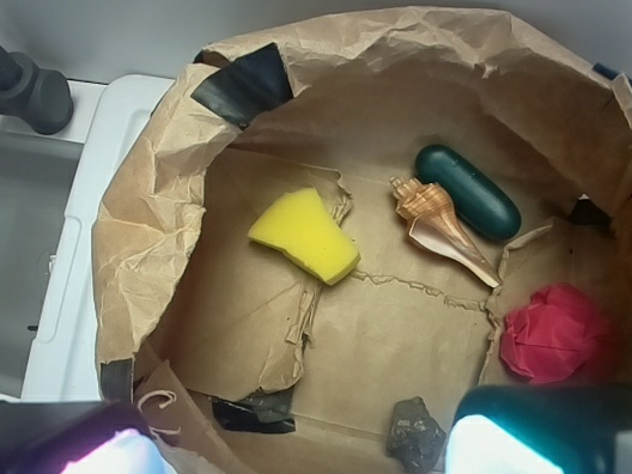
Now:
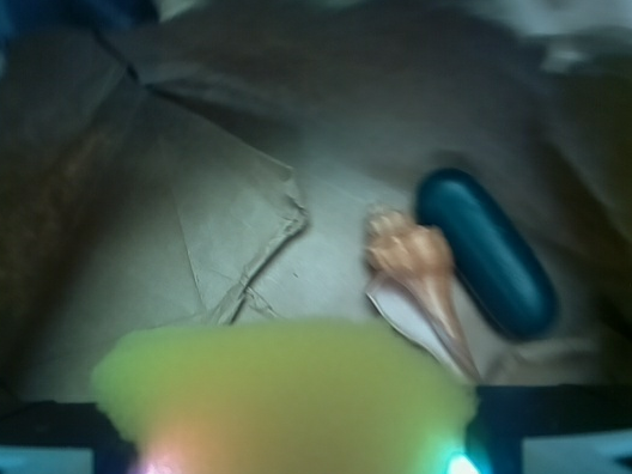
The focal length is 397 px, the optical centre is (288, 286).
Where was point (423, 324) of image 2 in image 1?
[445, 245]
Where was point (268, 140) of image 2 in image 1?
[308, 158]
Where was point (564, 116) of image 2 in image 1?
[493, 99]
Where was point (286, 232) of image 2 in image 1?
[342, 213]
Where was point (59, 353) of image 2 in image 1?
[201, 343]
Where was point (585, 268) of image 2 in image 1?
[530, 186]
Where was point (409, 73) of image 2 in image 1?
[396, 95]
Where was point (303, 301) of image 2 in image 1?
[363, 255]
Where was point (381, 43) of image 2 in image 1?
[377, 82]
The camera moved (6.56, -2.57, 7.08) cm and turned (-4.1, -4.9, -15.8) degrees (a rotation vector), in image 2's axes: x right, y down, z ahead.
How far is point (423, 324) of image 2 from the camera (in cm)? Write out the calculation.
Match in image 1: (445, 245)
Lens distortion: small
Corrected for the turn = (445, 245) rotated by (4.1, 4.9, 15.8) degrees = (496, 266)
Shift in x = 496 - 423 = 73 px
Pixels from centre = 496 - 288 = 208 px
Depth = (focal length × move right - pixels from centre × move ahead) / shift = (397 × 6.56 - 208 × 7.08) / 73 = (2604.32 - 1472.64) / 73 = 1131.68 / 73 = 15.5 cm
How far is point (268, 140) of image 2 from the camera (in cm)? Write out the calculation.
Match in image 1: (308, 158)
Lens distortion: small
Corrected for the turn = (308, 158) rotated by (4.1, 4.9, 15.8) degrees = (382, 140)
Shift in x = 382 - 268 = 114 px
Pixels from centre = 382 - 288 = 94 px
Depth = (focal length × move right - pixels from centre × move ahead) / shift = (397 × 6.56 - 94 × 7.08) / 114 = (2604.32 - 665.52) / 114 = 1938.8 / 114 = 17.0 cm
